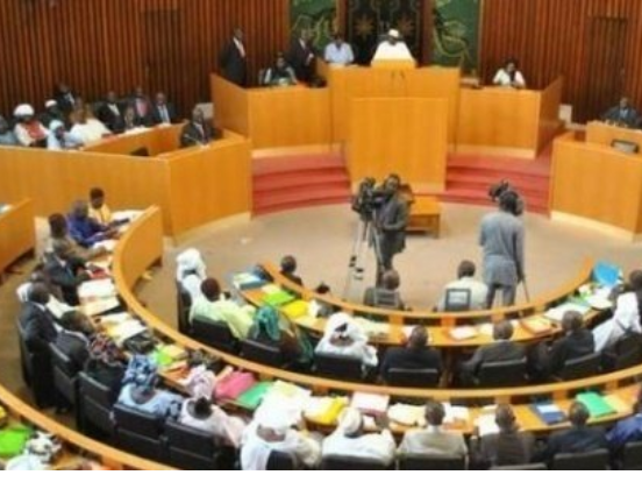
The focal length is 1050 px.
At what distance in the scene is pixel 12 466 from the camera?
20.9ft

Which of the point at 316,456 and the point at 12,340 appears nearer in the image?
the point at 316,456

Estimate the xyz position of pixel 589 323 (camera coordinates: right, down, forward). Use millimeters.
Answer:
(2298, 704, 8889)

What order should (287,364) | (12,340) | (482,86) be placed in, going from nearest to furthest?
(287,364), (12,340), (482,86)

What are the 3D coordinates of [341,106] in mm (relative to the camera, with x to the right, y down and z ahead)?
(289, -1899, 14844)

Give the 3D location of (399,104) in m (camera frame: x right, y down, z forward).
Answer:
(1.01, -1.75, 13.43)

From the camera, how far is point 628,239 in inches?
491

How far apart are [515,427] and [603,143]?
25.9ft

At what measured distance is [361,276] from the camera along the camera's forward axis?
37.6ft

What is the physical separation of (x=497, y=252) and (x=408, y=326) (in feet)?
4.42

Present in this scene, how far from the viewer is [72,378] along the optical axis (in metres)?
8.04

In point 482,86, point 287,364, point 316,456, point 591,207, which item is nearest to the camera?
point 316,456

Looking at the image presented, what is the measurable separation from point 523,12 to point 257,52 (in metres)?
4.24

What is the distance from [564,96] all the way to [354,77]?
3.93m

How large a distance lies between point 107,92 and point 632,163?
24.5ft

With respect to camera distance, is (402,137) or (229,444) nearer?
(229,444)

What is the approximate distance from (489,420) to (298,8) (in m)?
10.8

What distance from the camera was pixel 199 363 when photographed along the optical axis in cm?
789

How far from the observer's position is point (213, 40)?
641 inches

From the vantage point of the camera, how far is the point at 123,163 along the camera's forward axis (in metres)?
12.2

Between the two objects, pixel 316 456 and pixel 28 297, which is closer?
pixel 316 456

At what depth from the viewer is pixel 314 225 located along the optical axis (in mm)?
13128

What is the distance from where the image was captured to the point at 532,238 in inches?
498
